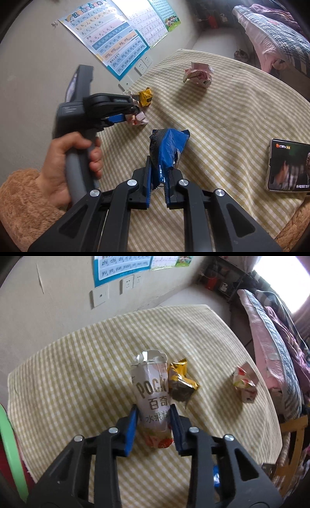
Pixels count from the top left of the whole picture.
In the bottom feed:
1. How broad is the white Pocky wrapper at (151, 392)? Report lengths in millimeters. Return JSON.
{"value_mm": 34}
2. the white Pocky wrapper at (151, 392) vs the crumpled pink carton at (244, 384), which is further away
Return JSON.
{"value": "crumpled pink carton"}
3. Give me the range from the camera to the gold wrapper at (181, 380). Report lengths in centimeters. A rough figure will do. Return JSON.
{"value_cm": 11}
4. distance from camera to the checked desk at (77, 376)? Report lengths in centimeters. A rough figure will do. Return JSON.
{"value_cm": 14}
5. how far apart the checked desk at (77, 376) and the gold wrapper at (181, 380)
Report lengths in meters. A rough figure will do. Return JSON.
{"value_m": 0.13}
